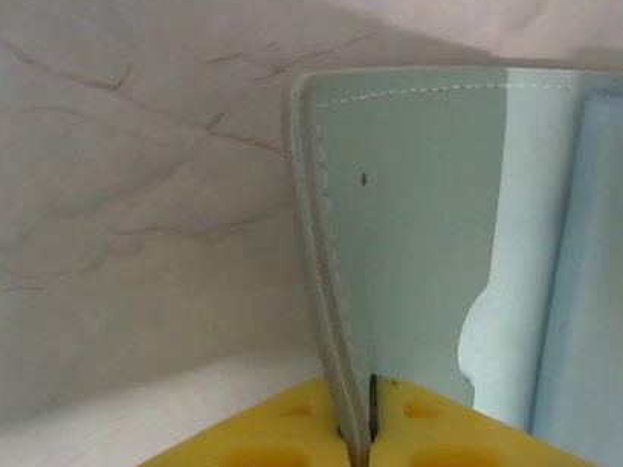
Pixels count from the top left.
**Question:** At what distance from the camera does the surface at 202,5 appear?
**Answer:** 8.7 cm

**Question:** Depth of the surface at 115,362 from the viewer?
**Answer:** 10.3 cm

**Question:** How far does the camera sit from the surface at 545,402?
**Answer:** 12.2 cm

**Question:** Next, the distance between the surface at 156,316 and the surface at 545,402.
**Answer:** 7.9 cm

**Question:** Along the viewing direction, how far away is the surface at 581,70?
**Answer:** 10.9 cm

